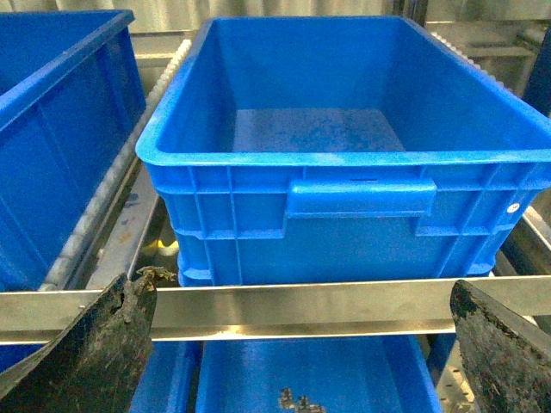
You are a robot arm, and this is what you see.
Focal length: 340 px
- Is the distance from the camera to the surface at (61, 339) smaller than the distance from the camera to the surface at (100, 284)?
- Yes.
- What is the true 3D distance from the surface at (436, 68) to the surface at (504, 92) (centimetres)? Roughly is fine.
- 14 centimetres.
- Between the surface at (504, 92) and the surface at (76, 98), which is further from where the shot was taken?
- The surface at (76, 98).
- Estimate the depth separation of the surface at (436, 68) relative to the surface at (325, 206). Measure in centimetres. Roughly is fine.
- 19 centimetres.
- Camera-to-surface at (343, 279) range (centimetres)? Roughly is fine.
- 34 centimetres.
